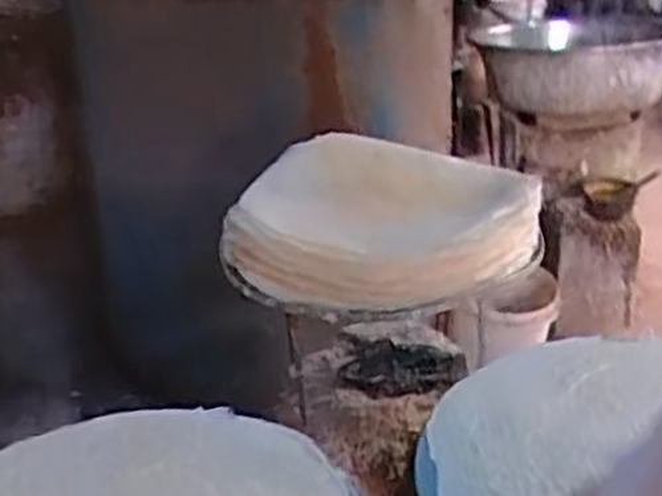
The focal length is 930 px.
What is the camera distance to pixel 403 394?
121.6cm

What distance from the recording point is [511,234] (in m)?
1.057

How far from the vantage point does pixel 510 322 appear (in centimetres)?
215.1

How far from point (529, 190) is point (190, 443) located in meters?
0.528

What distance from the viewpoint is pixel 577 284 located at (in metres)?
2.263

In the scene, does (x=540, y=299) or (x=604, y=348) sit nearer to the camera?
(x=604, y=348)

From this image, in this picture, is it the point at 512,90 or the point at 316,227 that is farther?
the point at 512,90

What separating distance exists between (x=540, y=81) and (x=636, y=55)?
235 mm

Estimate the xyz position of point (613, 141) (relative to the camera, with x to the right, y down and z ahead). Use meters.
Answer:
(0.711, -0.269, 2.342)

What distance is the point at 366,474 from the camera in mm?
1161

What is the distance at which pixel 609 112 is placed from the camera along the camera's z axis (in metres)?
2.310

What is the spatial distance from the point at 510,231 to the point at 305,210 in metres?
0.246

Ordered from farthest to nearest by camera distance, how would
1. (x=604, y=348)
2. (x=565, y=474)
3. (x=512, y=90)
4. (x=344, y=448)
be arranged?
(x=512, y=90)
(x=344, y=448)
(x=604, y=348)
(x=565, y=474)

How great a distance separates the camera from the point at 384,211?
3.666 ft

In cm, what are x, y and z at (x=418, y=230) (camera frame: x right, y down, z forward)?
(10.0, -2.0, 106.5)

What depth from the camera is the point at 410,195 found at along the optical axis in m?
1.161

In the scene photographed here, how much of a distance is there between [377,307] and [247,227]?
17.6cm

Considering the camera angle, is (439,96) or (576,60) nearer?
(439,96)

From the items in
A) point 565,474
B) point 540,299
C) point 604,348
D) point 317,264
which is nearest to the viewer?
point 565,474

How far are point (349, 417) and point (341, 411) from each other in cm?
1.5

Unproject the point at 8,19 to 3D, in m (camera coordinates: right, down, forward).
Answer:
(-0.751, -0.533, 2.176)

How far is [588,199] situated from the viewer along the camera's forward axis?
2.319 metres

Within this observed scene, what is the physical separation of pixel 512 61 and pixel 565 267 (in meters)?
0.577
